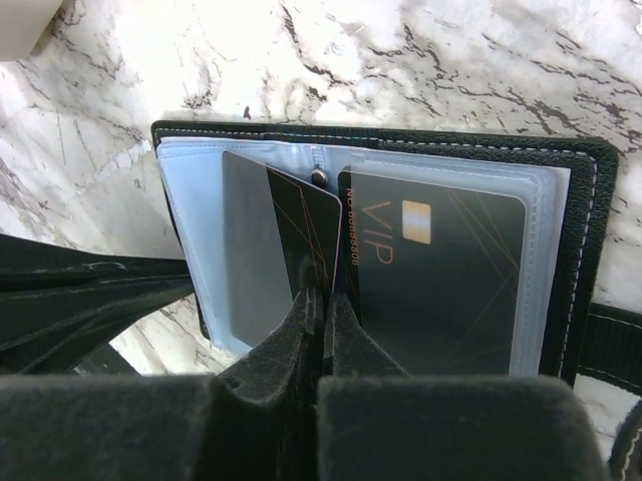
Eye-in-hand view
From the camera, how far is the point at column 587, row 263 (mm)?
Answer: 99 millimeters
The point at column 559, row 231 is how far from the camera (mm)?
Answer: 100 millimeters
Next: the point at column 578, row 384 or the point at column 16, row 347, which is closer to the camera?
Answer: the point at column 578, row 384
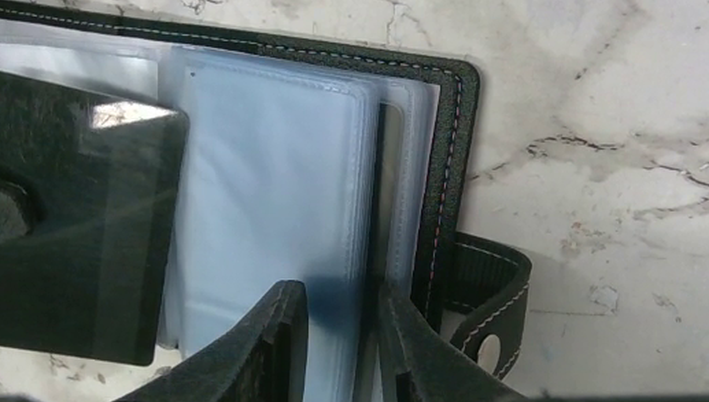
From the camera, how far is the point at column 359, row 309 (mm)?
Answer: 151 millimeters
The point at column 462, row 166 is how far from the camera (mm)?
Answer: 139 millimeters
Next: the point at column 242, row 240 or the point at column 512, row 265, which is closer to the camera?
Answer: the point at column 512, row 265
